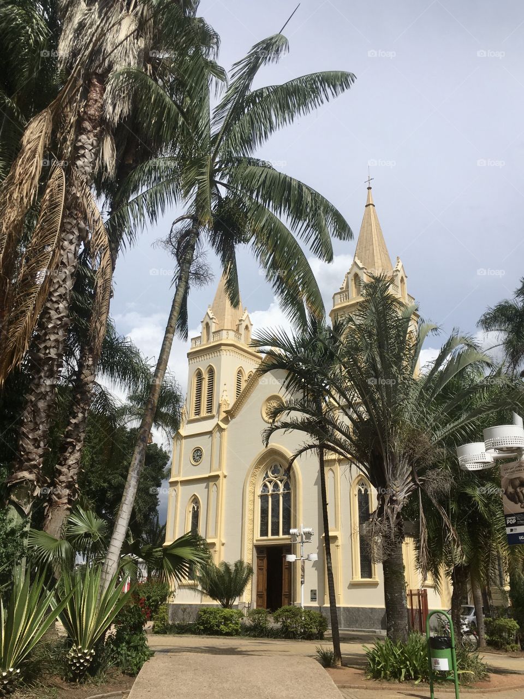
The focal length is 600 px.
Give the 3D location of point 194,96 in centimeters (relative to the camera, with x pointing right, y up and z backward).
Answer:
(-136, 505, -1201)

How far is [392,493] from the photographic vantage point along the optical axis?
11.8 m

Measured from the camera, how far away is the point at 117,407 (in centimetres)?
1689

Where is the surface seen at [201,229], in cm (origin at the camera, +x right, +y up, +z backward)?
(-129, 254, -1276)

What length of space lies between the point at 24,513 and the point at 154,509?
117 ft

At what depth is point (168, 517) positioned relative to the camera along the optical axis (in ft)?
110

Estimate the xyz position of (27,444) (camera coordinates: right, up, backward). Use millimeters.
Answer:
(-3785, -1534, -9695)

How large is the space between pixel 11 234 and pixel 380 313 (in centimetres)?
709

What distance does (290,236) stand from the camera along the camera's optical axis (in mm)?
12211

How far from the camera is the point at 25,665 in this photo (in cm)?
750

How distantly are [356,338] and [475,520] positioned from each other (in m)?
5.50

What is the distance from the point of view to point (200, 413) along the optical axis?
35.8 m

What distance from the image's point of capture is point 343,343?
42.7 ft

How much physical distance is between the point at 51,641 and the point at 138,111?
10095 millimetres

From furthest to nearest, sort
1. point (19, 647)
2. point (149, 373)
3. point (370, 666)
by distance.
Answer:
point (149, 373)
point (370, 666)
point (19, 647)

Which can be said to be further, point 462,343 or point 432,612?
point 462,343

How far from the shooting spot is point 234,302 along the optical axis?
15242mm

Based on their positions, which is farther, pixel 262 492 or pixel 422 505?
pixel 262 492

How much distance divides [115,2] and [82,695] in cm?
1202

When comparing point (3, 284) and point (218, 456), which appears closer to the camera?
point (3, 284)

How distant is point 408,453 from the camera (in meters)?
12.0

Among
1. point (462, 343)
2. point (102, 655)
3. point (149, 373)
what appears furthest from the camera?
point (149, 373)

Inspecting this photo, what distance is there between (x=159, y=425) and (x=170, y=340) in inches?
560
